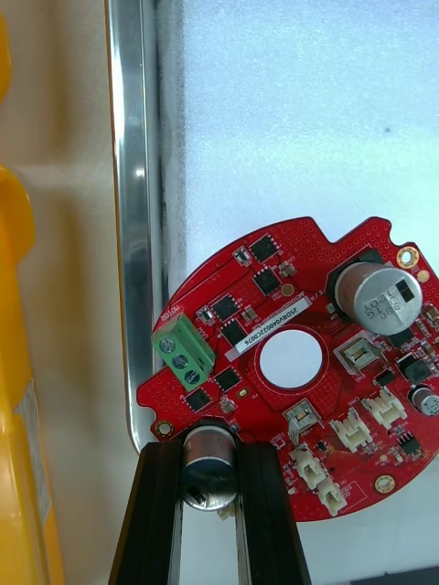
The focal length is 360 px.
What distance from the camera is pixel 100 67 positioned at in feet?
0.484

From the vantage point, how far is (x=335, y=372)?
0.109 m

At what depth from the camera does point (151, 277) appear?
0.144 metres

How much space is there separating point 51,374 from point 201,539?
0.141 metres

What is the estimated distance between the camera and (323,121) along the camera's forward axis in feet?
0.535

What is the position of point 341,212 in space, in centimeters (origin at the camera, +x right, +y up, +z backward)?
(6.4, 3.5, -17.5)

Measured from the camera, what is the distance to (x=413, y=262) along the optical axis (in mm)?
105

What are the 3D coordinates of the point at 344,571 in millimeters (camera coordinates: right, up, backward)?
(92, -198, -244)

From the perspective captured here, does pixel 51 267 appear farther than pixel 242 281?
Yes

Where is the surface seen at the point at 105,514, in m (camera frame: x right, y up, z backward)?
(-0.061, -0.134, -0.206)

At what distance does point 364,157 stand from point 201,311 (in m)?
0.120

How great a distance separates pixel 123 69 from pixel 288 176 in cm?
8.3

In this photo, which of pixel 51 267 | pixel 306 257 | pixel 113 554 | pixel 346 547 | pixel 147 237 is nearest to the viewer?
pixel 306 257

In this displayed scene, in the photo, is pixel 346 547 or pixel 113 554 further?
pixel 346 547

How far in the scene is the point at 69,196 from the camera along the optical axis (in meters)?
0.159

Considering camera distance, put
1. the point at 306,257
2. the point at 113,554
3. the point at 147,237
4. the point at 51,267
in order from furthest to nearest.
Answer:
the point at 113,554 → the point at 51,267 → the point at 147,237 → the point at 306,257

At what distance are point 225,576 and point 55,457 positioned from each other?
0.140 meters

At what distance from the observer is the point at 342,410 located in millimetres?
111

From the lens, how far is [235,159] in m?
0.162

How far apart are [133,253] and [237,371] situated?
6.2 cm

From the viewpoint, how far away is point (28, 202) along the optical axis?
157mm

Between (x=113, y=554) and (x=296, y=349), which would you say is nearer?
(x=296, y=349)

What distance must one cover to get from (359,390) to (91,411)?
138 mm
